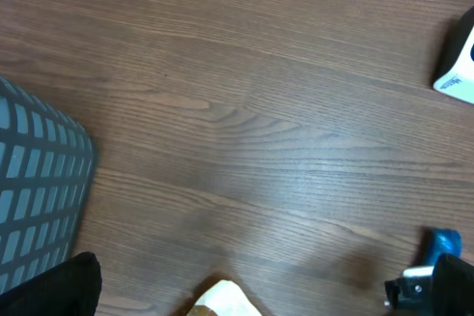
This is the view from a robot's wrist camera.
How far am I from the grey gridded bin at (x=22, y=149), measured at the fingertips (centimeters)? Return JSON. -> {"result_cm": 24.1}
